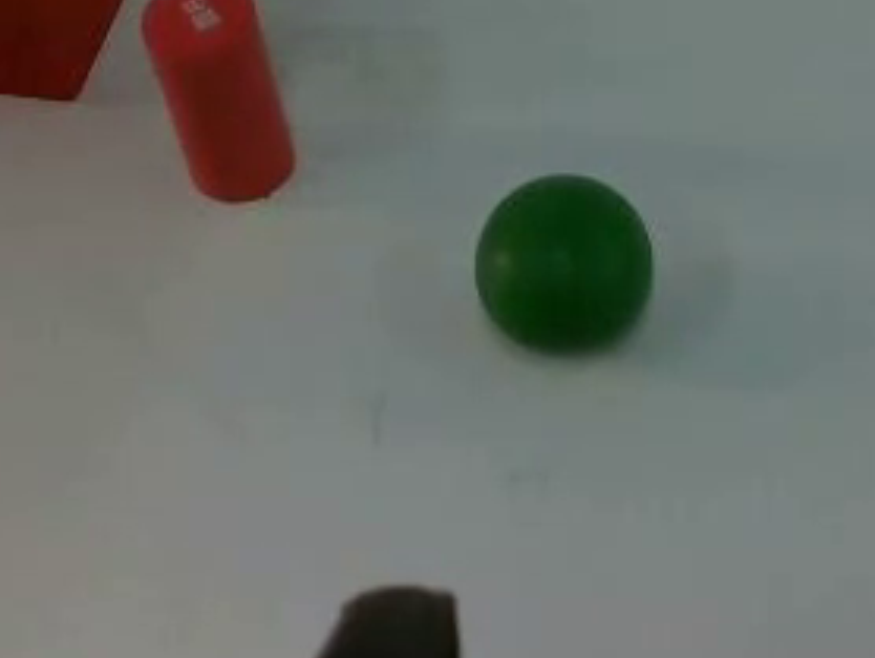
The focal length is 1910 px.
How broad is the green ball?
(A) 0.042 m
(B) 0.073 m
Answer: (A)
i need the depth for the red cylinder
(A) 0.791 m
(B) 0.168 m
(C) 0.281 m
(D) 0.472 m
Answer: (D)
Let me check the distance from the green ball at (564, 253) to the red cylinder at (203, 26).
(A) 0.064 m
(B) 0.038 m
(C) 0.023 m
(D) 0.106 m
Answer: (D)
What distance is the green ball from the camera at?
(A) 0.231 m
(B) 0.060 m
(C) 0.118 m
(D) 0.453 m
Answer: (D)
